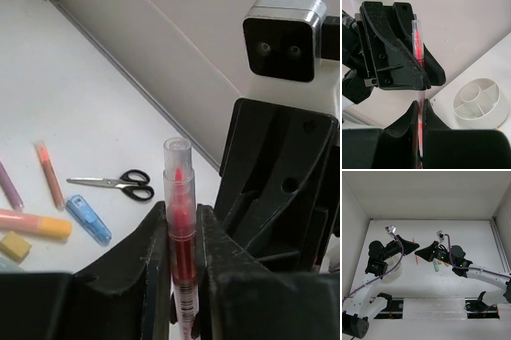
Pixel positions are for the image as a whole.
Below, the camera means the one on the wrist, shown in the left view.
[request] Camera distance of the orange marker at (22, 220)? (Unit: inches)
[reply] I'd estimate 17.8 inches.
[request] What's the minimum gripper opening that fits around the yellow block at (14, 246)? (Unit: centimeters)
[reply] roughly 3.3 centimeters
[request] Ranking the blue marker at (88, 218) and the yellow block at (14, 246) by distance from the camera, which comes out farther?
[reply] The blue marker.
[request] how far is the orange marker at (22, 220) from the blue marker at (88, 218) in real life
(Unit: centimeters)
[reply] Straight line: 9.2 centimeters.
